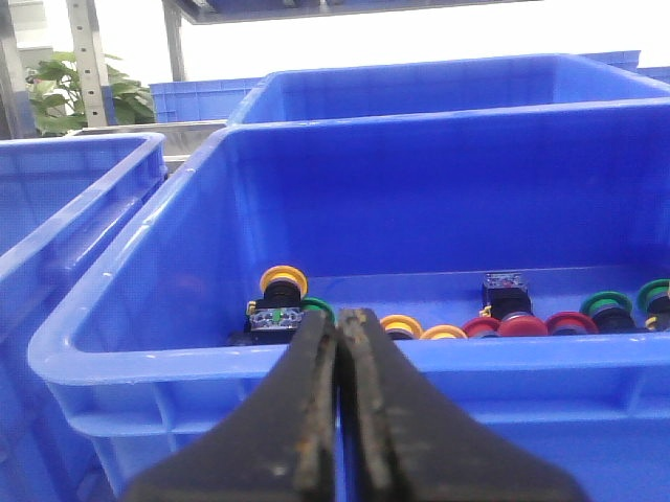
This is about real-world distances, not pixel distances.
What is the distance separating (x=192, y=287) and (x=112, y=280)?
103mm

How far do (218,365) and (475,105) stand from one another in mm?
657

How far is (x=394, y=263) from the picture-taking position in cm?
49.2

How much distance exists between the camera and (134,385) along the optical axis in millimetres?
181

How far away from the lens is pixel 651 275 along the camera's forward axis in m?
0.480

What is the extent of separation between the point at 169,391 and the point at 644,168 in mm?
430

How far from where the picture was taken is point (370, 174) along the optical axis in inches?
17.75

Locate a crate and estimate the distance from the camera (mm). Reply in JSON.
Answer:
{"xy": [241, 363], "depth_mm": 176}

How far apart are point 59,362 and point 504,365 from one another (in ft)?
0.501

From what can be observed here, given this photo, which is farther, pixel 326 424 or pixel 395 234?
pixel 395 234

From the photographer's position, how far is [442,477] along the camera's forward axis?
0.058 meters

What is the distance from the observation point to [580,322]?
0.385 m

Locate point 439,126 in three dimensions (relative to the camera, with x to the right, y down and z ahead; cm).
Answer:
(8.6, -8.6, 42.9)

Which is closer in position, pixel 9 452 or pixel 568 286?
pixel 9 452

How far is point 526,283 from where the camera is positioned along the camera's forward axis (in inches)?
17.36

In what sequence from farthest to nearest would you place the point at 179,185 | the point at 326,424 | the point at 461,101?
1. the point at 461,101
2. the point at 179,185
3. the point at 326,424

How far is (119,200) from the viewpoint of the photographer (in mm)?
349

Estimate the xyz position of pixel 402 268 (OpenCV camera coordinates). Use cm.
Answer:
(6.4, 3.7, 49.4)
